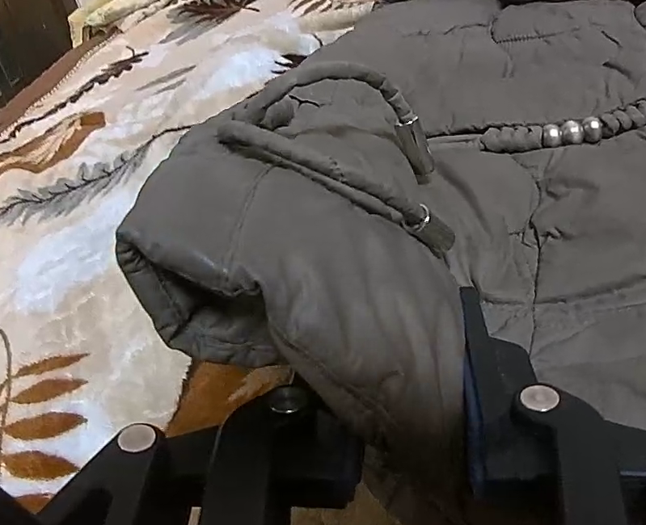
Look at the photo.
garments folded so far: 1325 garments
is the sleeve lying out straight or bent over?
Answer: bent over
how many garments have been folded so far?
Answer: 1325 garments have been folded so far.
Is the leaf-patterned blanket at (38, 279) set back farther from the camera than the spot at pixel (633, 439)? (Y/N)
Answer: Y
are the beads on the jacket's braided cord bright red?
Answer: no, they're silvery
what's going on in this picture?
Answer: a black two-fingered gripper is holding part of a grey padded jacket that's lying on a leaf-patterned blanket.
